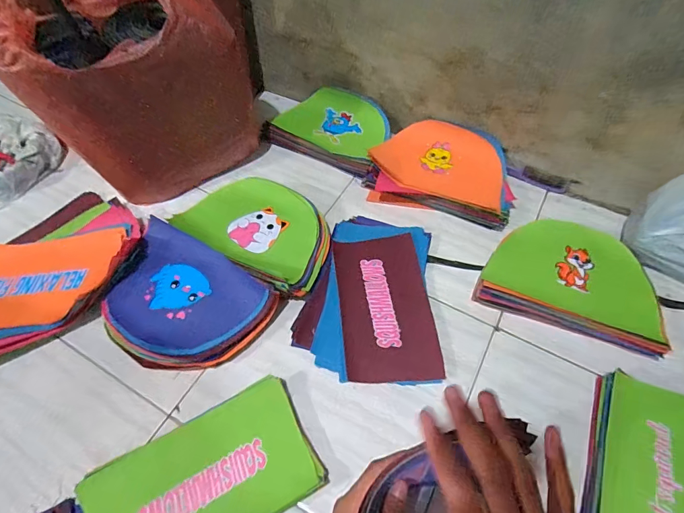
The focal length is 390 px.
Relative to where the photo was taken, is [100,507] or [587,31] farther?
[587,31]

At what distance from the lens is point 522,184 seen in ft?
3.246

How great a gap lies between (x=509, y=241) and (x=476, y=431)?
1.850ft

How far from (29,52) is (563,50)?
0.871 metres

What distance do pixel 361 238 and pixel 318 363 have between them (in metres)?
0.271

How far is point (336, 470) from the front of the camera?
0.564 metres

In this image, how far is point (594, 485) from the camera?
1.730ft

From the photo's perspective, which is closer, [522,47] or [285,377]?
[285,377]

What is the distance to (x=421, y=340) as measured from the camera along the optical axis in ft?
2.217

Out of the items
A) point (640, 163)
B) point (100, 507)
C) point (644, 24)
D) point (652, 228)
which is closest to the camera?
point (100, 507)

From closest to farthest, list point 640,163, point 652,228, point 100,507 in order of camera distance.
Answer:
point 100,507
point 652,228
point 640,163

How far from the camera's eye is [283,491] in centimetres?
54.3

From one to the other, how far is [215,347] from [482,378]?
0.448m

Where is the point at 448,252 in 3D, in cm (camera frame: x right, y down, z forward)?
(22.2, -0.9, 81.5)

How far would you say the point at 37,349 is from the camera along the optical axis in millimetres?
686

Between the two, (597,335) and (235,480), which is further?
(597,335)

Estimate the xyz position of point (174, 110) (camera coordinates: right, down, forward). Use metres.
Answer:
(-0.330, -0.286, 0.766)

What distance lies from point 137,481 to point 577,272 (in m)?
0.784

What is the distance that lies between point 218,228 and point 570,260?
2.217 feet

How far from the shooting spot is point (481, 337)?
0.692 meters

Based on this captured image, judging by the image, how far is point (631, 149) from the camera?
0.777m

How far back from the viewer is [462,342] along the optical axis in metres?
0.687

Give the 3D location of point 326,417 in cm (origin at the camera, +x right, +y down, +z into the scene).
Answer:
(-2.5, 25.1, 60.7)
